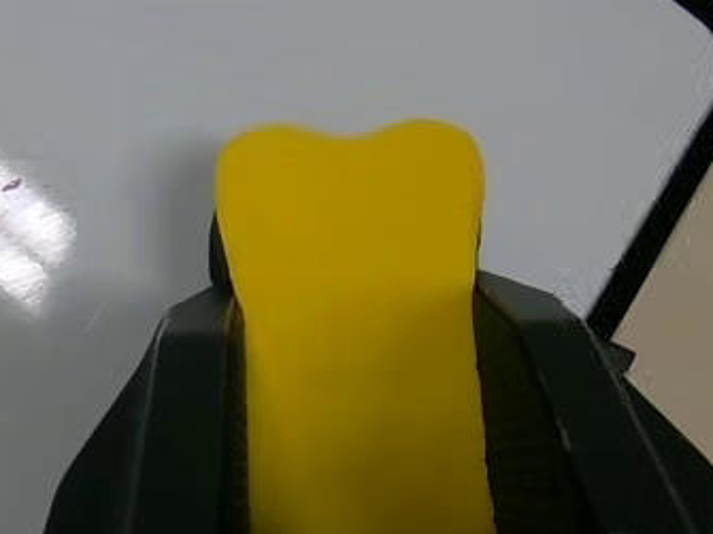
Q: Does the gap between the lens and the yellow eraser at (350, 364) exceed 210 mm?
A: no
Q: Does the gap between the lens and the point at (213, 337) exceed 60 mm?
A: yes
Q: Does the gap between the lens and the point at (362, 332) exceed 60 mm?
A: yes
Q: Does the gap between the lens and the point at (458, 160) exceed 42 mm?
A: yes
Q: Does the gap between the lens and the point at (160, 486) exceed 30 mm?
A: yes
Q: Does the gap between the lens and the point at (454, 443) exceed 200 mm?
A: no
